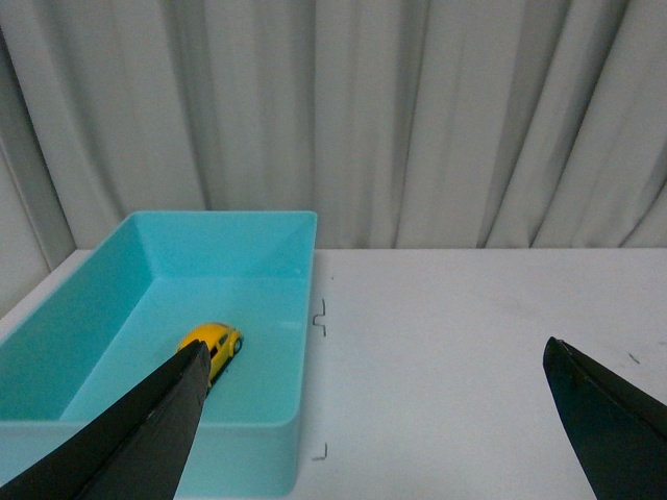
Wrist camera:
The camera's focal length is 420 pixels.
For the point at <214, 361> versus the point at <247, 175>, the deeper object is the point at <247, 175>.
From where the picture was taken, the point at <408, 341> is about 48.4 centimetres away.
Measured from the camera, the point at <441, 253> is 66.0 centimetres away.
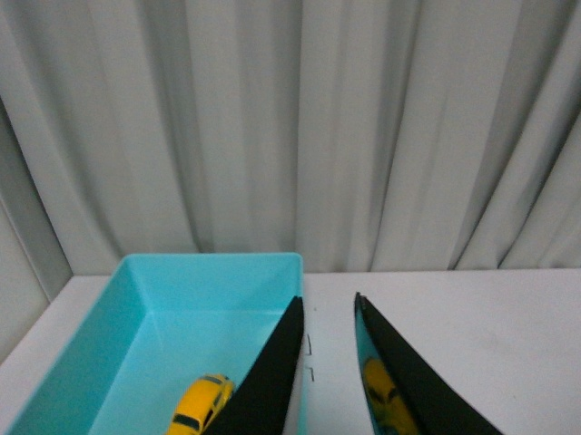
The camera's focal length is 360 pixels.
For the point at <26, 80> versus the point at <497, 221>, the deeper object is the point at <497, 221>.
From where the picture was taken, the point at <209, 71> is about 42.4 centimetres away.
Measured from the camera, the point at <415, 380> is 6.8 centimetres away.
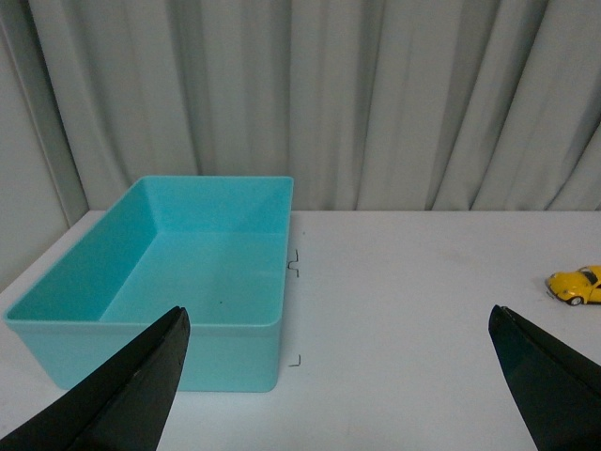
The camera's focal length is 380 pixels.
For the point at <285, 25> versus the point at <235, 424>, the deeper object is the point at <285, 25>.
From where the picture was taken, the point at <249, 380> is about 36.4 centimetres away.
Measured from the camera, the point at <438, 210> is 69.1 centimetres away.
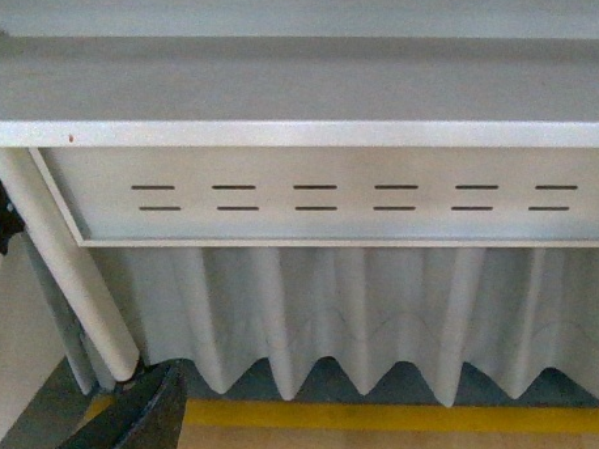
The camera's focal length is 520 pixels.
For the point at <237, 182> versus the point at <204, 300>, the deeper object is the point at <204, 300>.
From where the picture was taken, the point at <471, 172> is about 53.2 centimetres away.
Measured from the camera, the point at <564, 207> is 55.2 centimetres away.
